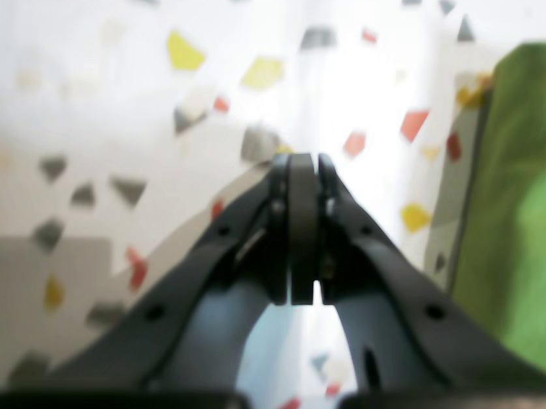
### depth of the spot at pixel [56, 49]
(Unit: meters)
0.11 meters

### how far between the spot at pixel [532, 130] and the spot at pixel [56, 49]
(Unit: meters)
0.17 meters

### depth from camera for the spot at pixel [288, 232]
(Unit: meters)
0.10 meters

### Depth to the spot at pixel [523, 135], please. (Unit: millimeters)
129 millimeters

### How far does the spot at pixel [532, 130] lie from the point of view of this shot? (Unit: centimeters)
13 centimeters

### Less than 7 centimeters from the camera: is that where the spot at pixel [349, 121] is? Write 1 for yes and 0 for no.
0

